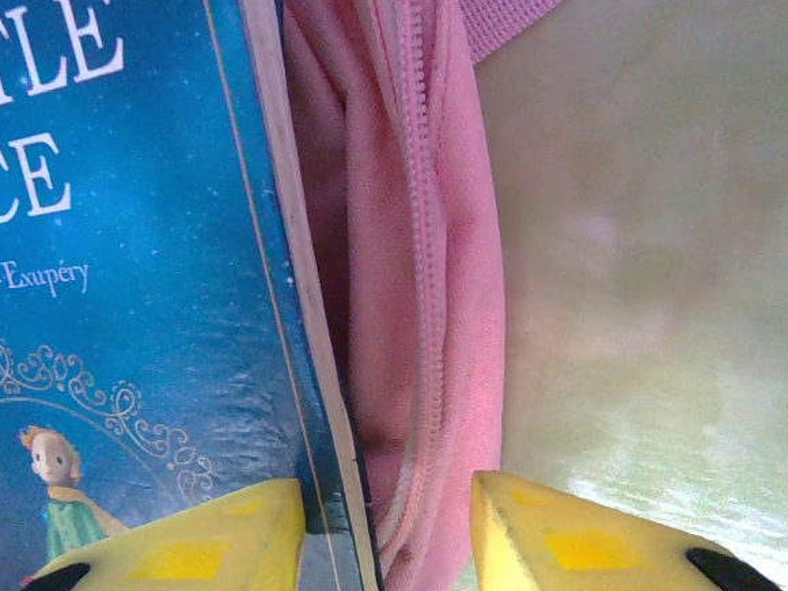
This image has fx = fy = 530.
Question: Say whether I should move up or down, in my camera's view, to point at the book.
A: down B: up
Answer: B: up

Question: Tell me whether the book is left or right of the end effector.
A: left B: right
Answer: A: left

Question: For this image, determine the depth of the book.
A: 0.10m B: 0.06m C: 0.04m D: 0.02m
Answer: A: 0.10m

